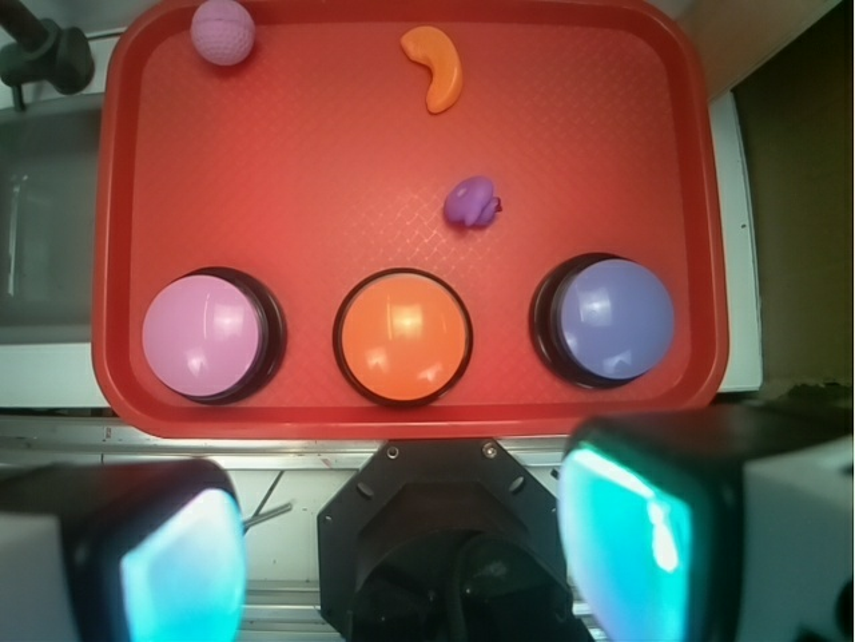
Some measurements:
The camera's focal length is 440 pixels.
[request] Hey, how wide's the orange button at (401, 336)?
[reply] Around 8.1 cm.
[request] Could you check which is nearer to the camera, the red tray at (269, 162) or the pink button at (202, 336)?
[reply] The pink button.
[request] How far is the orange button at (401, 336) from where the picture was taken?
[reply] Around 25.0 cm.
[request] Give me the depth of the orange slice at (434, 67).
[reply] Around 28.8 cm.
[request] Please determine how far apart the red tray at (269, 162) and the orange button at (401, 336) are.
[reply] Around 15.4 cm.
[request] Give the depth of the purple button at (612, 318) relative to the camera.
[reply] Around 25.4 cm.
